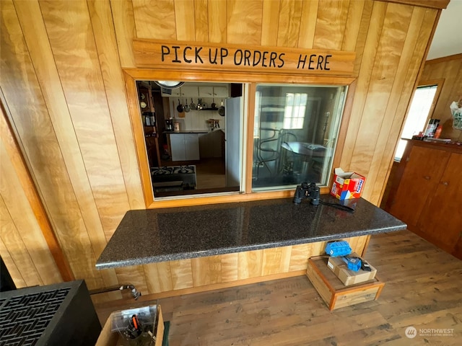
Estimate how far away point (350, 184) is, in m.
1.40
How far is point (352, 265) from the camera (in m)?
1.51
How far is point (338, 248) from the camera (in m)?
1.59
